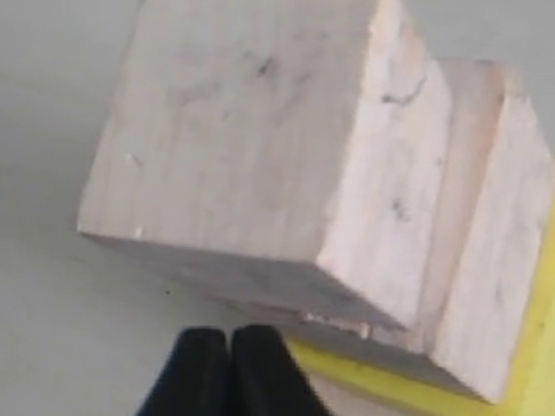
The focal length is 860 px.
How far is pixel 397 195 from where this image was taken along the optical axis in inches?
5.07

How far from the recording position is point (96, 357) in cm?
39.4

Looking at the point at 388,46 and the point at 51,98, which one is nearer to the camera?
the point at 388,46

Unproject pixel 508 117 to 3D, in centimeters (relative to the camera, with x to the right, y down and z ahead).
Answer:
(3.9, -1.5, 14.7)

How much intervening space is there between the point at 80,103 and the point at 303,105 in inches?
14.16

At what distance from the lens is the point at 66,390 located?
15.56 inches

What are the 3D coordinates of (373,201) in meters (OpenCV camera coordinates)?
(0.013, -0.001, 0.121)

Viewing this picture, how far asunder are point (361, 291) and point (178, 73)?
41 mm

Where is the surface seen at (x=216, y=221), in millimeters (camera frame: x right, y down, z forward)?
(-8, 2, 116)

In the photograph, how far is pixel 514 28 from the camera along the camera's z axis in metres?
0.365

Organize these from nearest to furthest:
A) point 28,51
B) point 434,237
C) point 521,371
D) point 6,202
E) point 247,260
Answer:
point 247,260 → point 434,237 → point 521,371 → point 6,202 → point 28,51

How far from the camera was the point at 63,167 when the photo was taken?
1.458 ft

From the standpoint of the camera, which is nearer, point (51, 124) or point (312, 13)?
point (312, 13)

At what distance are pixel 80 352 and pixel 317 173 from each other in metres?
0.312

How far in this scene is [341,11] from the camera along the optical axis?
11.7cm

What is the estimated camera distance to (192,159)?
0.121 meters

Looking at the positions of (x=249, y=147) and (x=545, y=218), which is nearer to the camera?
(x=249, y=147)

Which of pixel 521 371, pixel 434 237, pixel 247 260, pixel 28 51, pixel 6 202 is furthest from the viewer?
pixel 28 51

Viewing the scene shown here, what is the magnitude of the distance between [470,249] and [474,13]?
25.7cm

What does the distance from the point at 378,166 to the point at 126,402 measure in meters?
0.287

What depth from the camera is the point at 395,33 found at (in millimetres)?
121

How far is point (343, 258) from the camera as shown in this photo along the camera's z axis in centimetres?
11.5

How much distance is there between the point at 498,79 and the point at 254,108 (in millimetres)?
50
